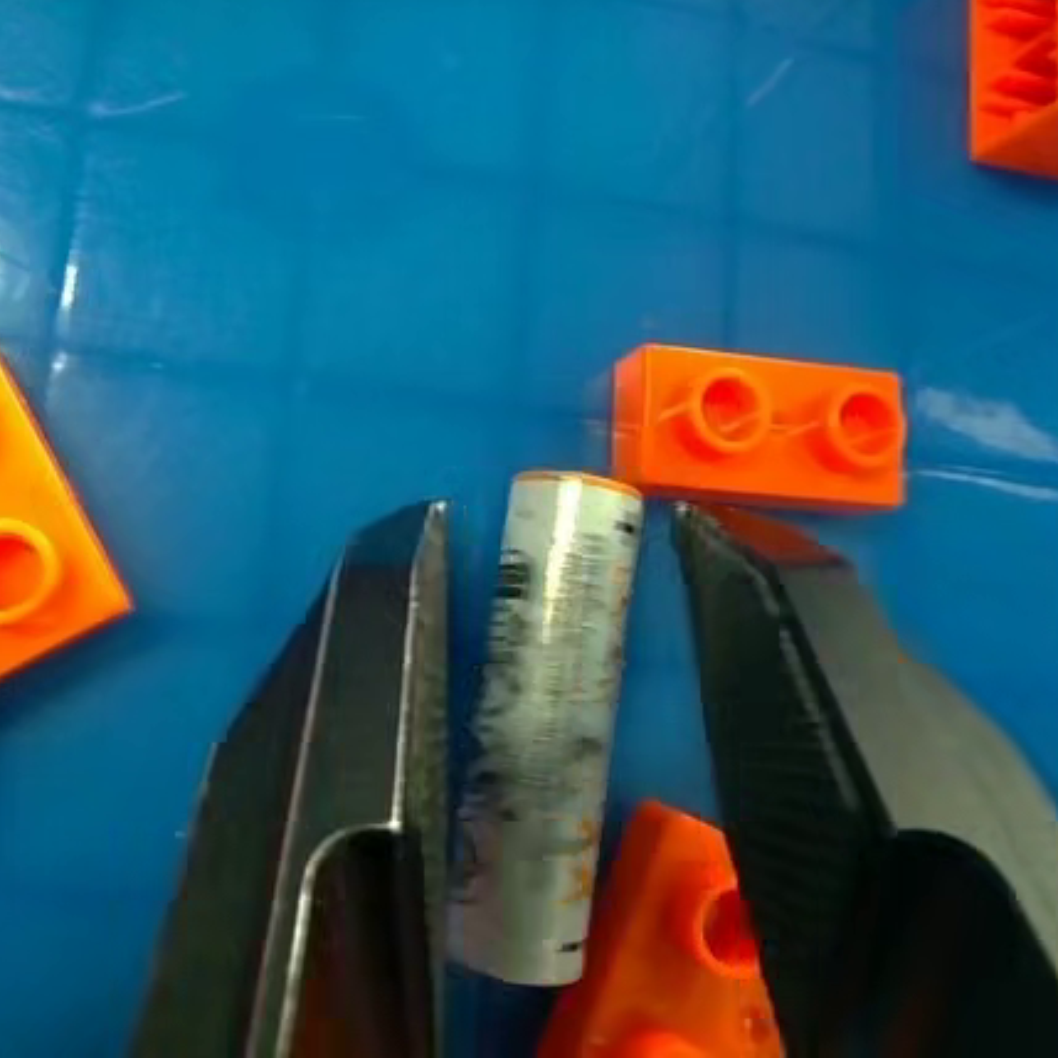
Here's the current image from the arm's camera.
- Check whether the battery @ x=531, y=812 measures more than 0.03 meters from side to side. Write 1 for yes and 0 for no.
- 0
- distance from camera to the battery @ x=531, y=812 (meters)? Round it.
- Somewhere near 0.10 meters.
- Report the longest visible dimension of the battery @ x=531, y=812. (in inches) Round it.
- Roughly 2 inches.
